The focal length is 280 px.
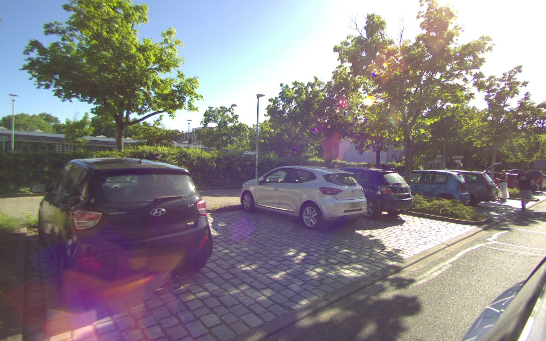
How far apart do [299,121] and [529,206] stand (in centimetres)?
1329

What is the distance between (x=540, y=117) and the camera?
1550 centimetres

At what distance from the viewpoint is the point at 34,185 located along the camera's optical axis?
4.08 metres

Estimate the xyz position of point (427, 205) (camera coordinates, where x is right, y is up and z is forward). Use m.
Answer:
(5.21, -1.21, 9.30)

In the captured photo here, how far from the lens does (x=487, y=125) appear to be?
56.0 ft

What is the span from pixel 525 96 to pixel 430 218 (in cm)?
1239

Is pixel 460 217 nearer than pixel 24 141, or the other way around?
pixel 460 217

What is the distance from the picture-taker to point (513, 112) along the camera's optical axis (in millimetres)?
16264

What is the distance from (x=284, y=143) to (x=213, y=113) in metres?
11.4

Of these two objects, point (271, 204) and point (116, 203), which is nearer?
point (116, 203)

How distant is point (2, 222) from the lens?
4.89m

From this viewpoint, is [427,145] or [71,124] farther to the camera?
[427,145]

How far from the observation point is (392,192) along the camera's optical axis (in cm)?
795

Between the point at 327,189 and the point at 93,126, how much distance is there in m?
28.1

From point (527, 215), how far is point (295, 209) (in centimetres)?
927

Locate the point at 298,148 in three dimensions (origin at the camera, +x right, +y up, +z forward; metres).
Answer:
(4.20, 2.58, 40.83)

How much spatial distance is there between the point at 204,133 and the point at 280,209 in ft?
87.0

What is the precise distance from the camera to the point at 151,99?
1169cm

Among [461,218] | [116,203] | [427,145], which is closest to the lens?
[116,203]

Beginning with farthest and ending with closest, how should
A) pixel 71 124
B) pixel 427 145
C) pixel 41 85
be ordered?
pixel 427 145
pixel 71 124
pixel 41 85

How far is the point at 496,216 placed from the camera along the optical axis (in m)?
9.35

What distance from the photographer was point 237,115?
32391 millimetres

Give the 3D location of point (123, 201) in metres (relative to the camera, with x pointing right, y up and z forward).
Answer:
(-1.54, -0.34, 2.97)
